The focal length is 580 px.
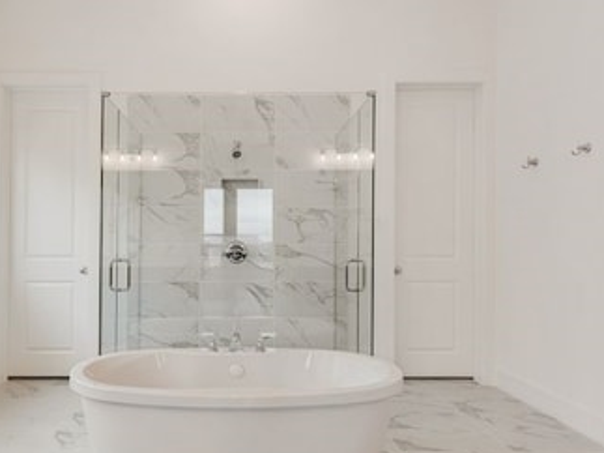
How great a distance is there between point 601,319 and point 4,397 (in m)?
3.26

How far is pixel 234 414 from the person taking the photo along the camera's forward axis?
1775mm

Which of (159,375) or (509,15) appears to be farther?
(509,15)

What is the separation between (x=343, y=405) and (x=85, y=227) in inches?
100

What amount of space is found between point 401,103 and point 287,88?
0.80 meters

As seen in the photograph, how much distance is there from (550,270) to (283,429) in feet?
7.10

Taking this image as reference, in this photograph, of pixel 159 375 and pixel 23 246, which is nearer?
pixel 159 375

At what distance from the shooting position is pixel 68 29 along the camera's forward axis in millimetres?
3745

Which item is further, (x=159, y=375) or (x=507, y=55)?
(x=507, y=55)

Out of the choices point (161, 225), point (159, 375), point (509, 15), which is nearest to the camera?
point (159, 375)

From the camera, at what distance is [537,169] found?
11.7ft

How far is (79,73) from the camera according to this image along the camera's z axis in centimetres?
374

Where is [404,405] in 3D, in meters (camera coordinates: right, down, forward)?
(0.58, 1.04, 3.44)

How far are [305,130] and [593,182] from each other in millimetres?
1471

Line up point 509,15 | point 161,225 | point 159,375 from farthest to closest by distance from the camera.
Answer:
1. point 509,15
2. point 161,225
3. point 159,375

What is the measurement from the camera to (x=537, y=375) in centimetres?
350

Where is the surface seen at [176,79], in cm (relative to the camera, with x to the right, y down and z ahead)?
(-84, -97, 382)

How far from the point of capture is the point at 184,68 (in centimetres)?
383

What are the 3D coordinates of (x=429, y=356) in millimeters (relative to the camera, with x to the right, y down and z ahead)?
(842, 887, 4073)

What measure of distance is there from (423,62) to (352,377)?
2.36 m

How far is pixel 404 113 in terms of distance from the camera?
163 inches

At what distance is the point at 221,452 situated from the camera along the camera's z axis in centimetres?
179

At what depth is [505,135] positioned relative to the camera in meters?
3.93
